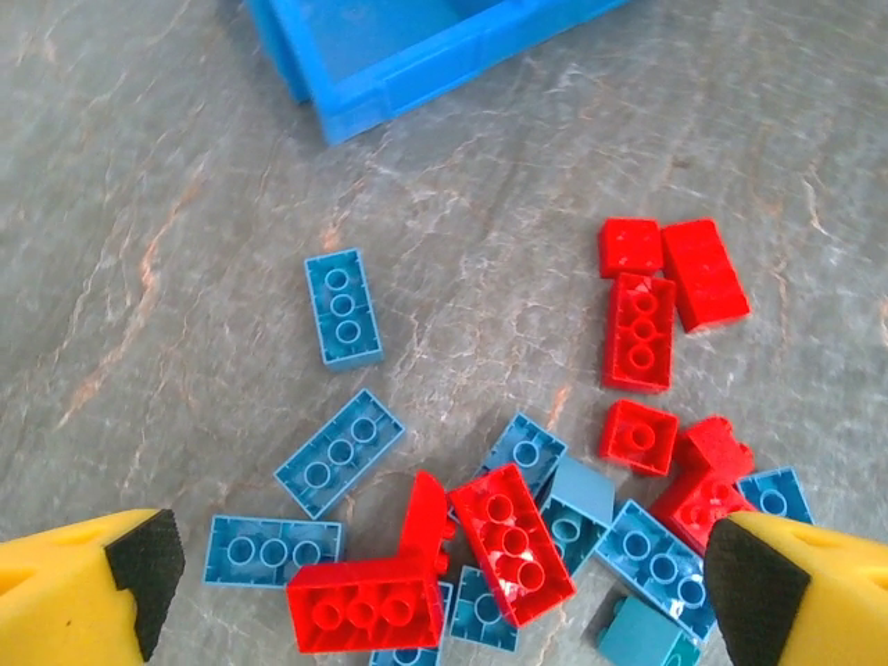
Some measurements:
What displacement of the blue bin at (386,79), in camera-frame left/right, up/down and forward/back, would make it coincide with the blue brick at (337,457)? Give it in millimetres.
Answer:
23 left, 212 down and 28 back
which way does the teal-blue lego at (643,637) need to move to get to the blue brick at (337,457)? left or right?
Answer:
left
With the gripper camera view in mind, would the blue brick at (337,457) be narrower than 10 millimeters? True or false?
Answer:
false
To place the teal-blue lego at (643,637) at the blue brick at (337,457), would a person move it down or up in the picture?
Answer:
up
